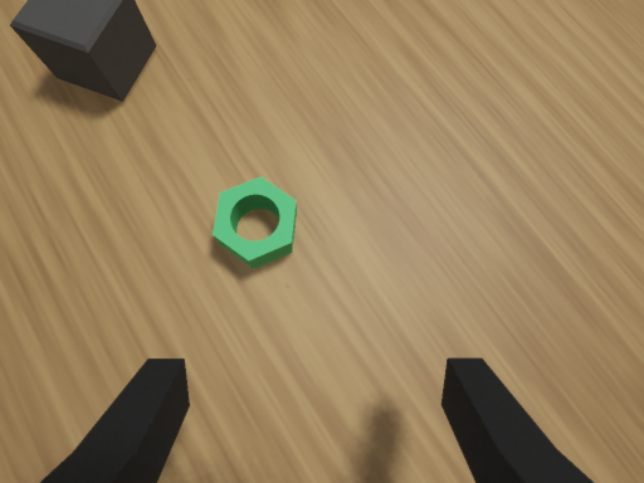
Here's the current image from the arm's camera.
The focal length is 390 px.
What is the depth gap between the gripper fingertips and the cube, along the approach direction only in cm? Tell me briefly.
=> 6.5cm ahead.
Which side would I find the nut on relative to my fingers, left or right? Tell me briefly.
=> For the nut, it's left.
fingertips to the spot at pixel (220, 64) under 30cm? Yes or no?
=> Yes.
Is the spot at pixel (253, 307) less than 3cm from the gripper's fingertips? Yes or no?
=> No.
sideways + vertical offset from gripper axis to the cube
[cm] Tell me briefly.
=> Jog 7.3cm left and 8.3cm up.
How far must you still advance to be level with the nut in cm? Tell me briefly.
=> Approximately 5.6cm.
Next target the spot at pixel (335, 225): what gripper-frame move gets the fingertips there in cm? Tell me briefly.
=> 0.7cm right, 2.2cm up and 6.1cm forward to get there.
